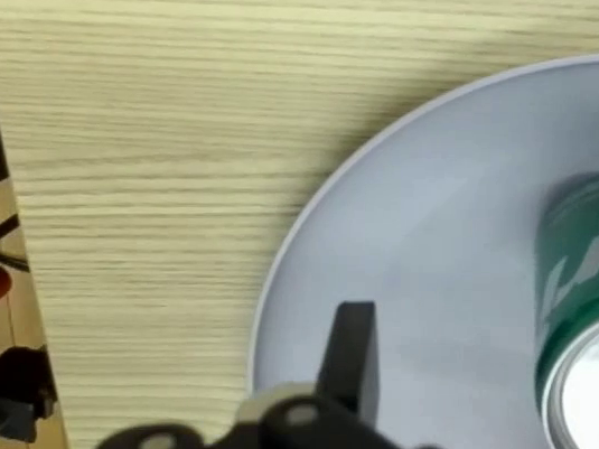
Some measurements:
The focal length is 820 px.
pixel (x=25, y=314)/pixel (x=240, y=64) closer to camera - Pixel (x=240, y=64)
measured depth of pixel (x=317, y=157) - 11.3in
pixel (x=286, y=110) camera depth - 11.2in
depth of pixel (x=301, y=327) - 11.9in
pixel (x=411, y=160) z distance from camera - 10.5in
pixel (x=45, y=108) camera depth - 12.1in
